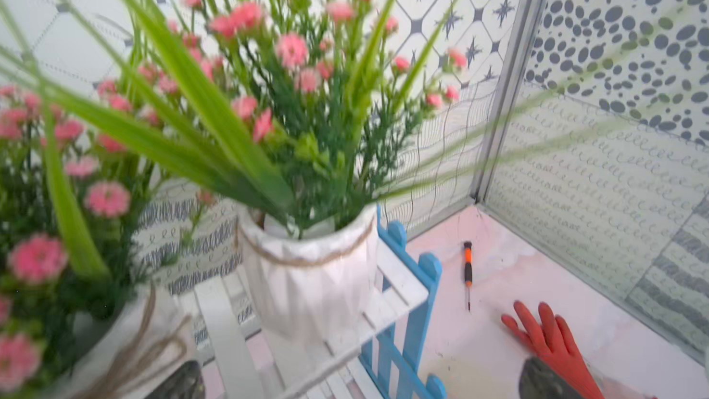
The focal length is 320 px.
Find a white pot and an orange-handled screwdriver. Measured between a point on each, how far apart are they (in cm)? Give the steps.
White pot: pixel (312, 278), depth ≈ 17.5 cm
Orange-handled screwdriver: pixel (466, 242), depth ≈ 63.5 cm
Offset across the image ≈ 23.4 cm
Depth offset = 63.5 - 17.5 = 46.0 cm
Total distance = sqrt(offset across the image^2 + depth offset^2) = sqrt(23.4^2 + 46.0^2) = 51.6 cm
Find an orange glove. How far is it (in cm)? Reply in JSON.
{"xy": [549, 342], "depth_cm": 46.9}
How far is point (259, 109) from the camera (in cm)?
10.4
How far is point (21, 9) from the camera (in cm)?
23.6
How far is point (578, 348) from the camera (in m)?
0.46
